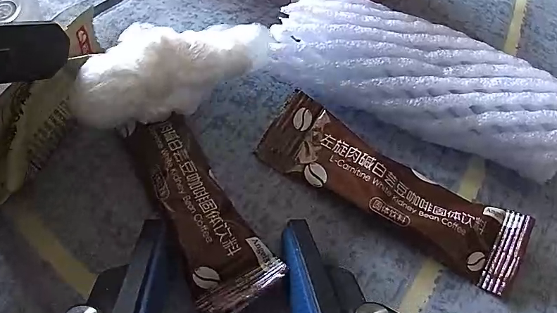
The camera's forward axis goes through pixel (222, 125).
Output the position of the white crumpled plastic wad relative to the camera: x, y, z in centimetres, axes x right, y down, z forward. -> -2.0, -1.5, 12.9
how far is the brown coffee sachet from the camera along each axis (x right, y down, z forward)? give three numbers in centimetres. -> -0.5, 2.6, 12.3
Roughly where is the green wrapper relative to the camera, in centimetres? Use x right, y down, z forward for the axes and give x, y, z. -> -6.5, 0.2, 13.1
